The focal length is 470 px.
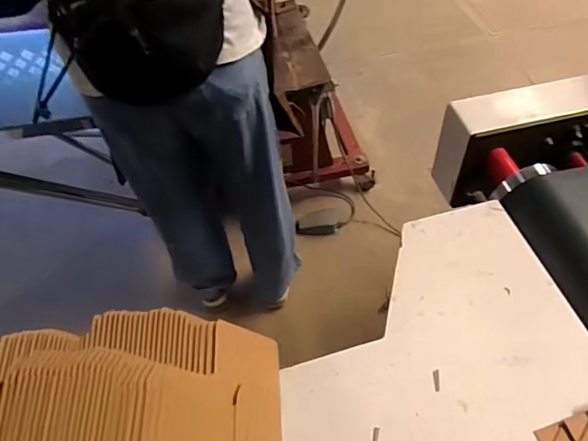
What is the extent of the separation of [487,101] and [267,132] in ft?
1.610

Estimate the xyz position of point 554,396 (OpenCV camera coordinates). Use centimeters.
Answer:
(37.0, 24.9, 59.4)

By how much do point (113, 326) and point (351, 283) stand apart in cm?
114.5

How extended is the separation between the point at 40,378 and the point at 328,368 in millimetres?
342

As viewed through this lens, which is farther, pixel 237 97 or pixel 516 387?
pixel 237 97

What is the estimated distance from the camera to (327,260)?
1734mm

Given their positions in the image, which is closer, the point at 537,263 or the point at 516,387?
the point at 516,387

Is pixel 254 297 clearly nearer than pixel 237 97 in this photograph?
No

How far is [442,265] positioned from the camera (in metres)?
0.745

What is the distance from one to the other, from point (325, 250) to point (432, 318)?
108.4 cm

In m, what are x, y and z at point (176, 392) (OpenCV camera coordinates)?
(-0.125, 0.189, 0.510)

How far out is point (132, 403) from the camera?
0.476 m

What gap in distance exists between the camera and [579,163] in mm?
1001

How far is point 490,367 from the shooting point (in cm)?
62.9

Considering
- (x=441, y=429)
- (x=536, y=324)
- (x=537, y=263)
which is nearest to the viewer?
(x=441, y=429)

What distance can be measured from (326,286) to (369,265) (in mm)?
178

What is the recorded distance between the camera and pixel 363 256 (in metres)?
1.717

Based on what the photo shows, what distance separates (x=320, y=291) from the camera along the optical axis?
1649 millimetres

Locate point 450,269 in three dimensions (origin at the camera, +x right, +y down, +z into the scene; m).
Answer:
(0.260, 0.081, 0.739)

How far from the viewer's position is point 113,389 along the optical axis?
0.486 metres

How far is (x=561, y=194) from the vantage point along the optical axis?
2.849 ft

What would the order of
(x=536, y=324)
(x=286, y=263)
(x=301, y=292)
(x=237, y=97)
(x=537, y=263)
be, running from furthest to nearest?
1. (x=301, y=292)
2. (x=286, y=263)
3. (x=237, y=97)
4. (x=537, y=263)
5. (x=536, y=324)

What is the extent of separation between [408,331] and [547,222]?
1.150 feet
